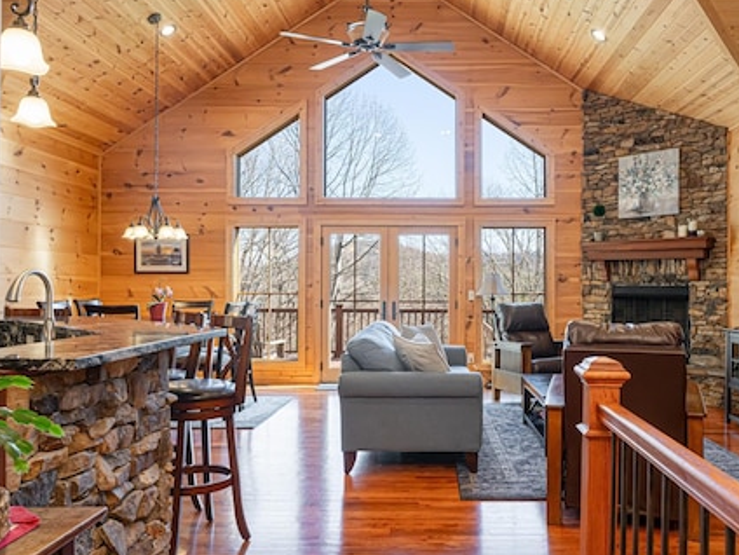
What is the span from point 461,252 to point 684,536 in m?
6.96

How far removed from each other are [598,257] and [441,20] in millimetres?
3629

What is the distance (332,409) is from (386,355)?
2372 millimetres

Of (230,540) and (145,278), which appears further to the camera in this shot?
(145,278)

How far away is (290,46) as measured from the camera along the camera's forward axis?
8.16 m

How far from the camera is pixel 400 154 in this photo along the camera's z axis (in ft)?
26.7

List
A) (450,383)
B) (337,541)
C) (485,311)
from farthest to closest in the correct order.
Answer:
1. (485,311)
2. (450,383)
3. (337,541)

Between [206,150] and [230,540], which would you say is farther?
[206,150]

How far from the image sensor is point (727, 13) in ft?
16.8

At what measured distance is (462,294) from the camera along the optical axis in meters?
7.90

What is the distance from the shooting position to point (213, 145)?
26.7 ft

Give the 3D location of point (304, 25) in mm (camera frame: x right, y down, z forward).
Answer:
(-842, -3254, 8139)

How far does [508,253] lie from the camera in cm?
795

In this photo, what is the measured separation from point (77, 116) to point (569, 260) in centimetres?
614

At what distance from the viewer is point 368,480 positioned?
3854 millimetres

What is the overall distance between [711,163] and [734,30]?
188cm

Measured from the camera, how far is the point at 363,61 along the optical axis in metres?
8.05

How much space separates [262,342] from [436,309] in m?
2.33

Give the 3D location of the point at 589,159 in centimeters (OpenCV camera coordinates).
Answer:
(279, -147, 775)

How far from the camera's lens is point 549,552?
9.15ft

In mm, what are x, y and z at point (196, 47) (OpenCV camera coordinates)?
(-1984, -2616, 7205)

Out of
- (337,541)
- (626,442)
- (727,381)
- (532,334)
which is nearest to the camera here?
(626,442)

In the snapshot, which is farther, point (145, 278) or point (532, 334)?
point (145, 278)
